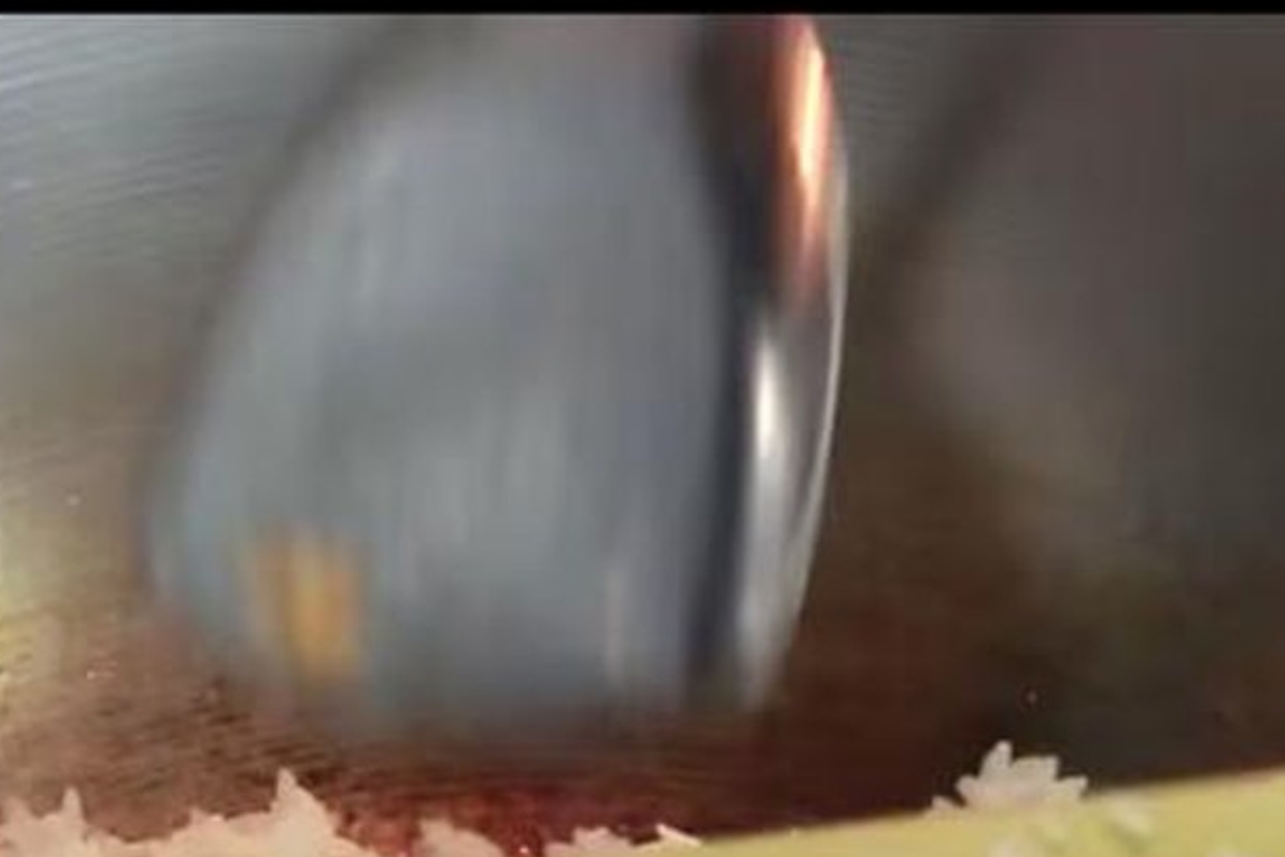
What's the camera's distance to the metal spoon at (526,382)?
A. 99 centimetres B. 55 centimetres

B

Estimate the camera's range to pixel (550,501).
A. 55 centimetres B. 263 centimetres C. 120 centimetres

A

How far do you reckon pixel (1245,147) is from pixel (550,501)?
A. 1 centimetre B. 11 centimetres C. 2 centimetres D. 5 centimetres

B

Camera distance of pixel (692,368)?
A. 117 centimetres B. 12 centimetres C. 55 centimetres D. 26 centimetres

C

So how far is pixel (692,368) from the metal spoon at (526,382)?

2 centimetres

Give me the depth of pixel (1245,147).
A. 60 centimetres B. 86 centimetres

A

